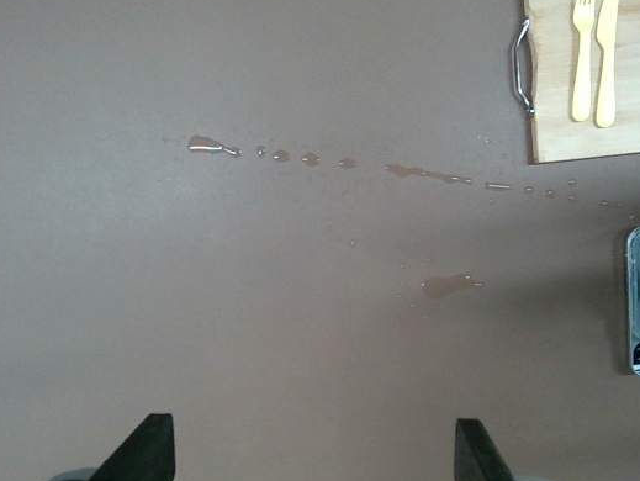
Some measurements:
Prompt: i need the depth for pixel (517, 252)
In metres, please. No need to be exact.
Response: 0.62 metres, roughly.

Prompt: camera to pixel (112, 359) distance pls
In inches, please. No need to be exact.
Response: Maybe 25 inches.

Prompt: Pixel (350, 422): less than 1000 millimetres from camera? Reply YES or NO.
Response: YES

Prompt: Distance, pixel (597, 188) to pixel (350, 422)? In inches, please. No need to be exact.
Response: roughly 18 inches

